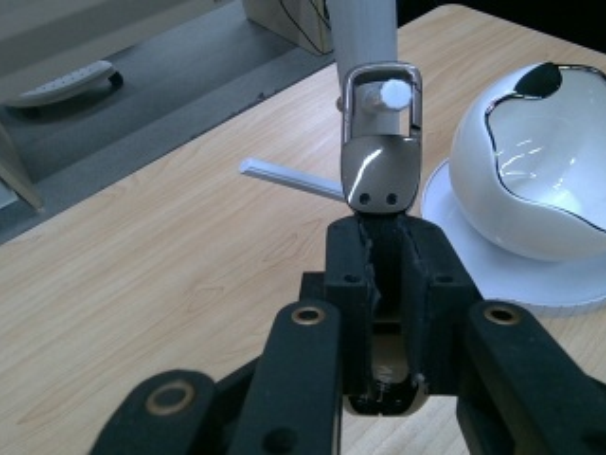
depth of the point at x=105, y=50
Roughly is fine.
Approx. 125 centimetres
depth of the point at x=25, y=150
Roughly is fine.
Approx. 161 centimetres
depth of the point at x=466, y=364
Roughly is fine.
Approx. 7 centimetres
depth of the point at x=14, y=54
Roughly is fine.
Approx. 115 centimetres
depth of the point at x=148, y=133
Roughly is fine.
Approx. 155 centimetres
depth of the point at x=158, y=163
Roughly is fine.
Approx. 44 centimetres
